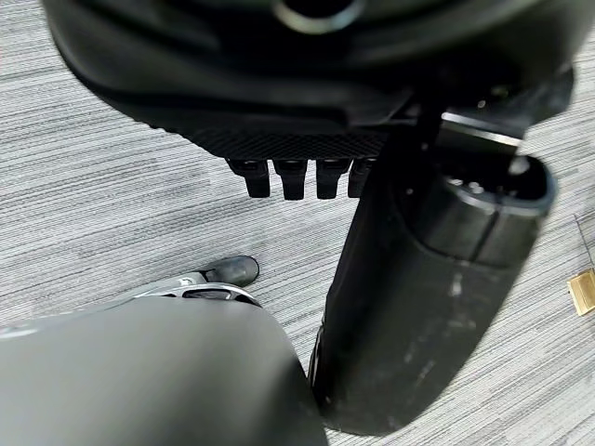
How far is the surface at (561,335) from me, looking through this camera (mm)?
I'd say 809 mm.
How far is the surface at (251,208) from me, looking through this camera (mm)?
I'd say 607 mm.
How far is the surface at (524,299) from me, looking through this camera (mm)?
I'd say 787 mm.
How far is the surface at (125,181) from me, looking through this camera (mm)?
I'd say 548 mm.
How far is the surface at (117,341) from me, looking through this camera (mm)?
I'd say 105 mm.
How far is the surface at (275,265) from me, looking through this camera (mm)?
I'd say 607 mm.
